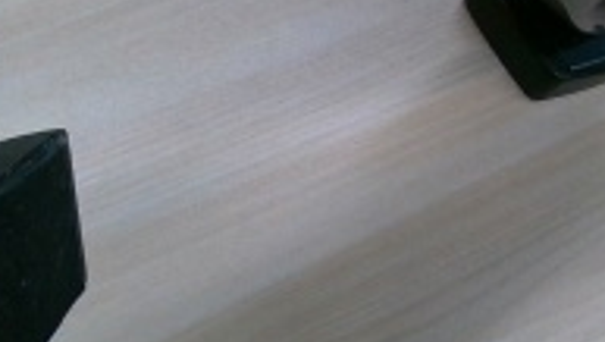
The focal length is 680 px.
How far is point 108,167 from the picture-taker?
0.184m

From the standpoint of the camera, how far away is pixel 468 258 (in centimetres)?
18.9

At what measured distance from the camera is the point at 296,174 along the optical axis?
191mm

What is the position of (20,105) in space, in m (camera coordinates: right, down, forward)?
(-0.074, -0.018, 0.187)

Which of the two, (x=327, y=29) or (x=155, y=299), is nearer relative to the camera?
(x=155, y=299)

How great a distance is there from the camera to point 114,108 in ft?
0.624

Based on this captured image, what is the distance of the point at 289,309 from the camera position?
178mm

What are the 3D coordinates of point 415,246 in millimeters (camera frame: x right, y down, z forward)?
(32, 21, 188)

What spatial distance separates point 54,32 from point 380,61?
0.094 m

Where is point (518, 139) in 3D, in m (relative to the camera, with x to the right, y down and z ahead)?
(0.067, -0.010, 0.204)

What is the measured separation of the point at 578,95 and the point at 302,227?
0.101 meters

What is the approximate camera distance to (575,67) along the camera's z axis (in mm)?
200

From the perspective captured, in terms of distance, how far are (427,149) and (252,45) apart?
60 millimetres

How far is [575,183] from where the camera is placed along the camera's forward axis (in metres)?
0.201

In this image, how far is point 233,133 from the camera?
7.57 inches

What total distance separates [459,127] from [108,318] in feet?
0.365

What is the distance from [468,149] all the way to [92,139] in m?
0.107

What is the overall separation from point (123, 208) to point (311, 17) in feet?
0.262

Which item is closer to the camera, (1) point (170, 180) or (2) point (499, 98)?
(1) point (170, 180)

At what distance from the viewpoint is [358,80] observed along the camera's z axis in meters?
0.203
